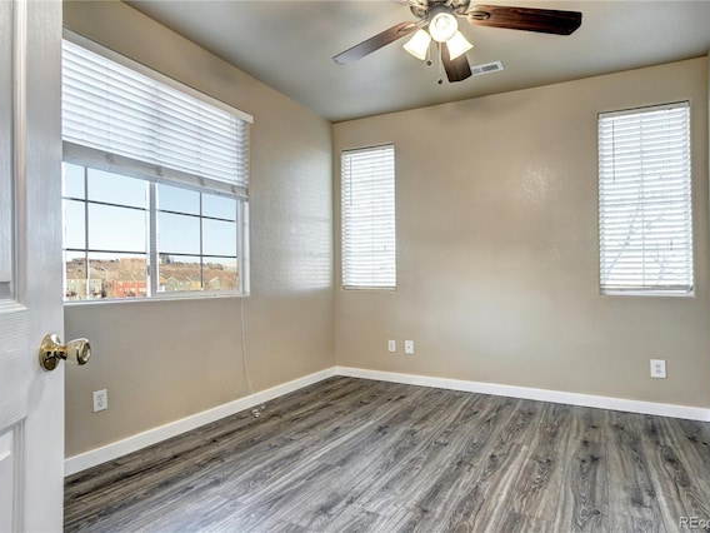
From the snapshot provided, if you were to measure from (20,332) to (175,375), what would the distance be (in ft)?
7.84

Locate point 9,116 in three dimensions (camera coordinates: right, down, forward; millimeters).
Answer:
(-547, -236, 689)

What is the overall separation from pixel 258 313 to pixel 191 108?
5.39 feet

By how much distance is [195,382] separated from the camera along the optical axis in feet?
10.0

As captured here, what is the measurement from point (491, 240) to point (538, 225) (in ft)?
1.34

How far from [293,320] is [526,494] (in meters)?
2.45

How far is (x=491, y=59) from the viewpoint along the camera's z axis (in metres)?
3.20

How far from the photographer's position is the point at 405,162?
431 centimetres

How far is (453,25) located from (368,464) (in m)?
2.41

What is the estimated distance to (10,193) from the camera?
688 mm

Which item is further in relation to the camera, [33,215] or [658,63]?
[658,63]

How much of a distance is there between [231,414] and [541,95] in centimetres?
366

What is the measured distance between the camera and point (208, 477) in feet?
7.61

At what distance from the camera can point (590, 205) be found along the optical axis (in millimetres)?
3489

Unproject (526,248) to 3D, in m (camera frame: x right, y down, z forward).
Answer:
(1.50, -0.16, 3.73)

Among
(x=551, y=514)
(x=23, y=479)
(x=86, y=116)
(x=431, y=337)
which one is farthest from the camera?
(x=431, y=337)

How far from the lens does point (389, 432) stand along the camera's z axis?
9.74 ft

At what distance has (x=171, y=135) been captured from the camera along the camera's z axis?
2.90 metres

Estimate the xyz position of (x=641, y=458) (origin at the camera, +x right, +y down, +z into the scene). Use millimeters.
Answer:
(1690, 1130, 2517)

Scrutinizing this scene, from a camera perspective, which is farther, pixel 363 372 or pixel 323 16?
pixel 363 372

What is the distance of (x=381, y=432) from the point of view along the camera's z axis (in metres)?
2.97

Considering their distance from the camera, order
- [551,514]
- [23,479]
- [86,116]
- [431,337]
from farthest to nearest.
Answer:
[431,337] → [86,116] → [551,514] → [23,479]
